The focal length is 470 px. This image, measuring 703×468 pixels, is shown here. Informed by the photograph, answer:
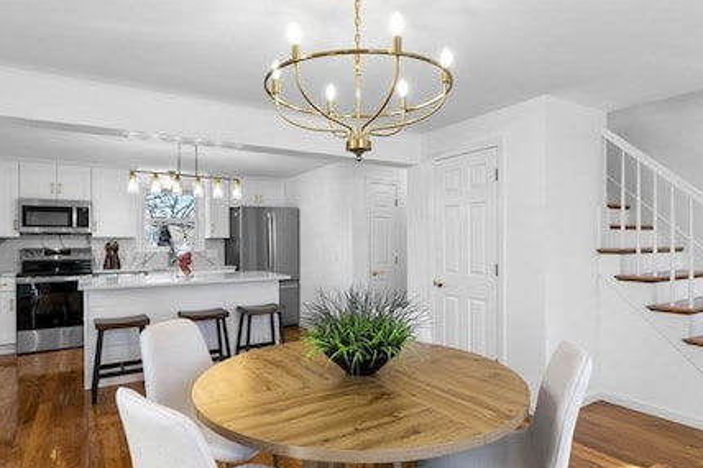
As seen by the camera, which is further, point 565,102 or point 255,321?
point 255,321

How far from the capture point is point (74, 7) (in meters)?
2.09

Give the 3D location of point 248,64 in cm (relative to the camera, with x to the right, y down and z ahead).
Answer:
(-59, -96, 273)

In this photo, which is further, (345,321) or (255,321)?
(255,321)

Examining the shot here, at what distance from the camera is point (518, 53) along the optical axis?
8.82ft

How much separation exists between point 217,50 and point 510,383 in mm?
2167

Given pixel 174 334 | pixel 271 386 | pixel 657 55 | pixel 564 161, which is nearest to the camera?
pixel 271 386

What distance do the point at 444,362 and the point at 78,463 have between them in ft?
6.96

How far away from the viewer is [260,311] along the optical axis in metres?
4.59

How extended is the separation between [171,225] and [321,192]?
214cm

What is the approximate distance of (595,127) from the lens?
379 centimetres

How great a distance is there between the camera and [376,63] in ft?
9.09

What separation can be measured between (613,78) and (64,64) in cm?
335

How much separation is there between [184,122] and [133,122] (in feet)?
1.09

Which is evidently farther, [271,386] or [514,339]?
[514,339]

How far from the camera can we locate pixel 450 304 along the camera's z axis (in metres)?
4.11

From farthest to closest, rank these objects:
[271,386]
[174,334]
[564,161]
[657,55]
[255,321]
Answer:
1. [255,321]
2. [564,161]
3. [657,55]
4. [174,334]
5. [271,386]

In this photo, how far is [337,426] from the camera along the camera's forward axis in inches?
51.6

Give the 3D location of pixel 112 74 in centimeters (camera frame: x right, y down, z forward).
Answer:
(-144, -95, 285)

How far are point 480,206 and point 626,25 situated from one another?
1.70 m

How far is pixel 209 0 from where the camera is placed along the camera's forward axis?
205cm

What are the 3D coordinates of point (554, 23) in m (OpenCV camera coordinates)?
(0.98, -1.01, 2.35)

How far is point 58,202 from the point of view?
5.50 m
